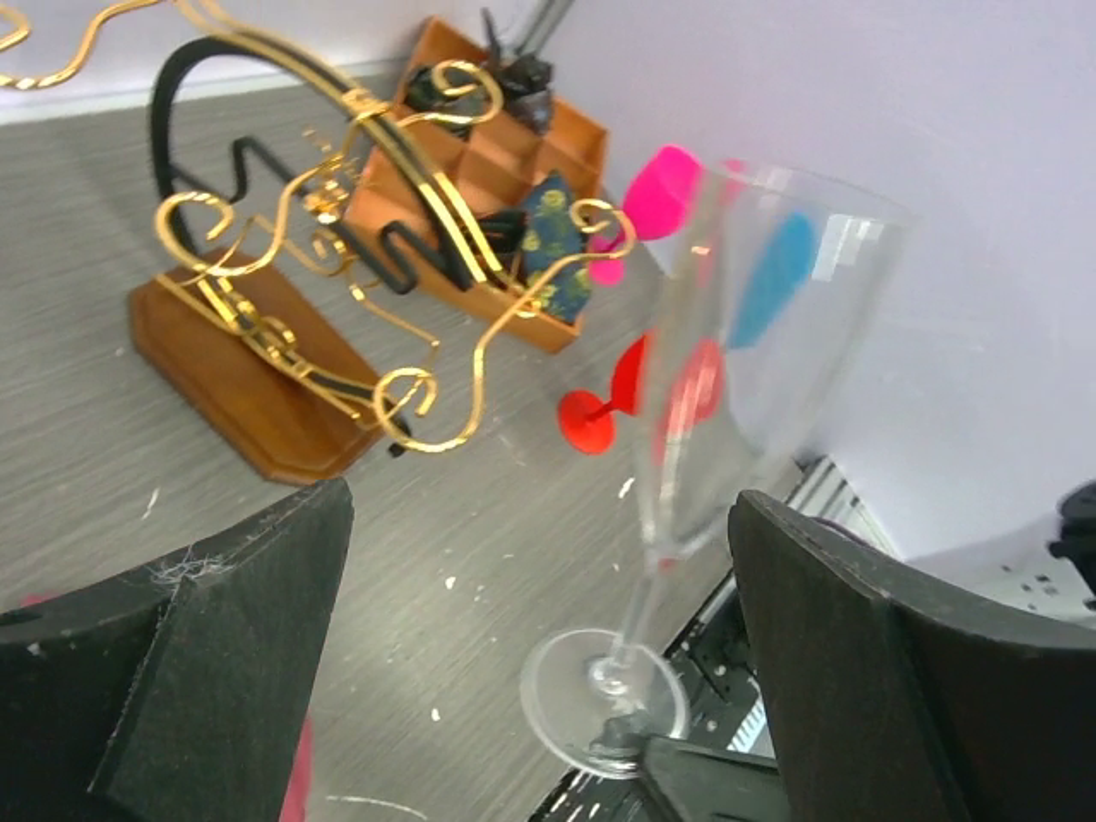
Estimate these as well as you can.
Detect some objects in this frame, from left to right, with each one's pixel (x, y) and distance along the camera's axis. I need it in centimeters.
gold metal scroll rack: [209, 291]; 51.8 cm
brown wooden base: [285, 430]; 54.0 cm
wooden compartment box: [500, 160]; 81.3 cm
blue patterned pouch: [550, 235]; 72.1 cm
red plastic goblet: [586, 422]; 73.1 cm
pink plastic goblet: [658, 201]; 71.5 cm

